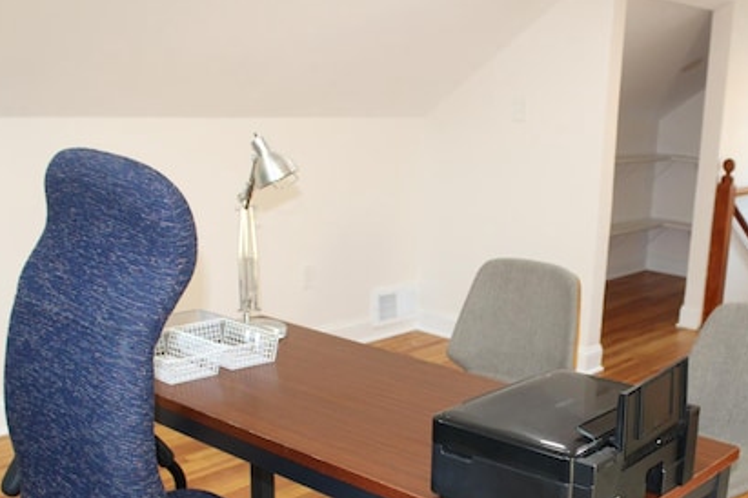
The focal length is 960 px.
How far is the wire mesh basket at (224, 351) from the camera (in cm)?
243.6
